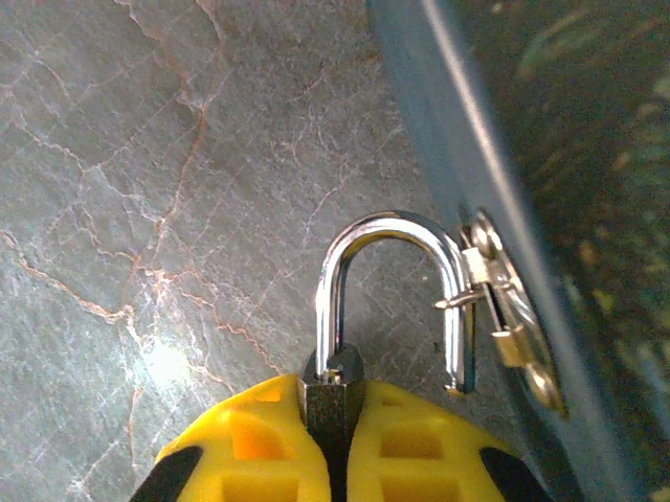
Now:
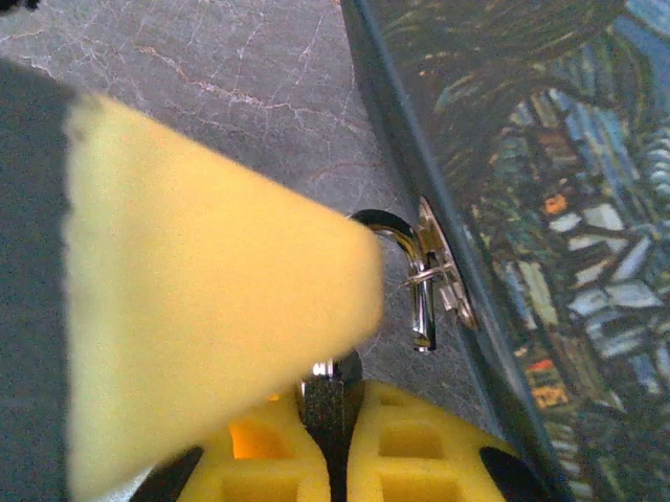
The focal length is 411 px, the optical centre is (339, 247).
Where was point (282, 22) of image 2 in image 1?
out of view
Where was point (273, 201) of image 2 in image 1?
moved
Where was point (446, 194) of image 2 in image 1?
moved
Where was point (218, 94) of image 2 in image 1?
out of view
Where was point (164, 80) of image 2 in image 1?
out of view
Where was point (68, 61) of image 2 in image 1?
out of view
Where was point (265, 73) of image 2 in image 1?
out of view
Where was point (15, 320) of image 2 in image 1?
out of view
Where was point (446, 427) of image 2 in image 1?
on the gripper
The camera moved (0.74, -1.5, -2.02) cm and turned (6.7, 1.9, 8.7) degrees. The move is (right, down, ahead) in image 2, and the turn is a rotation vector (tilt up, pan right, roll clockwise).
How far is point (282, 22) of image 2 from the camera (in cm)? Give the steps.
In image 1: out of view, so can't triangulate
Depth by eye ≈ 14.8 cm
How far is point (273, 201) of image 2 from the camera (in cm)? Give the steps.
In image 1: it moved, so can't triangulate
Depth by eye ≈ 4.6 cm
